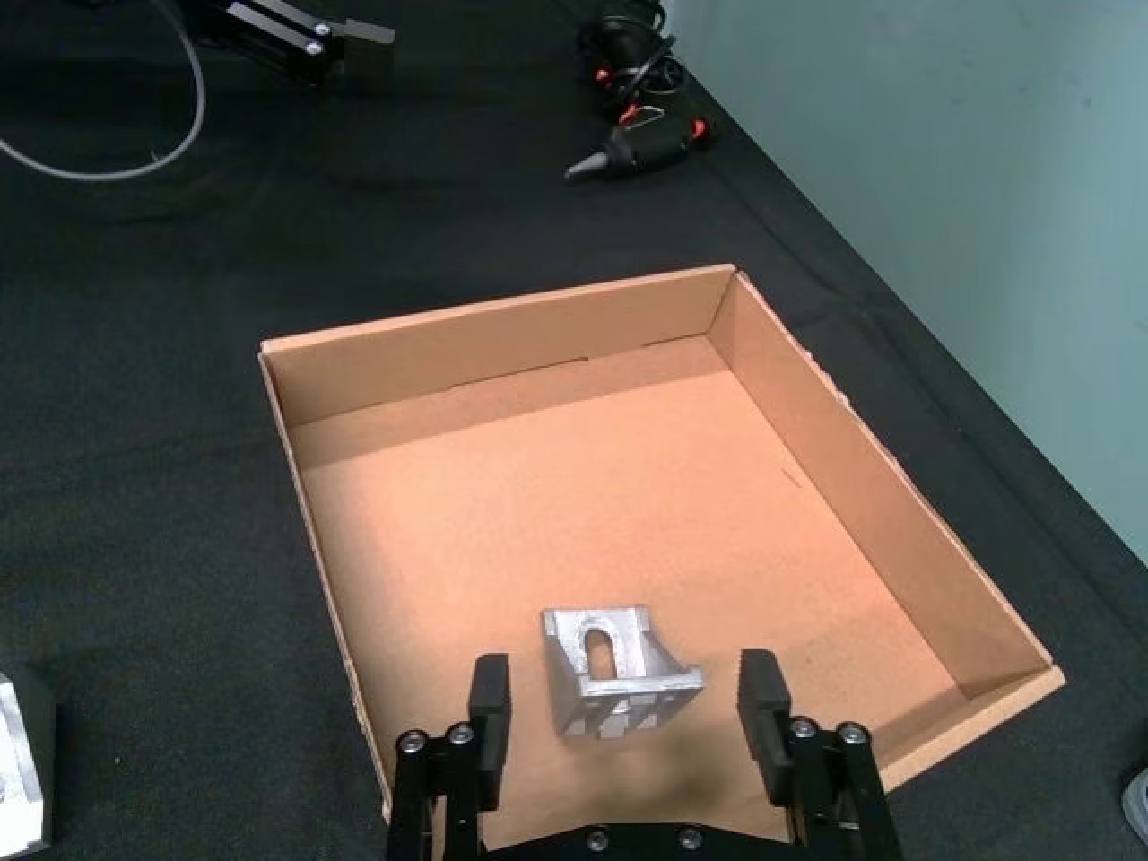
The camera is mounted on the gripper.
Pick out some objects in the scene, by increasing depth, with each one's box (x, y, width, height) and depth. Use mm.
silver metal block: [542, 606, 161, 133]; 192 mm
cardboard box: [260, 265, 804, 582]; 301 mm

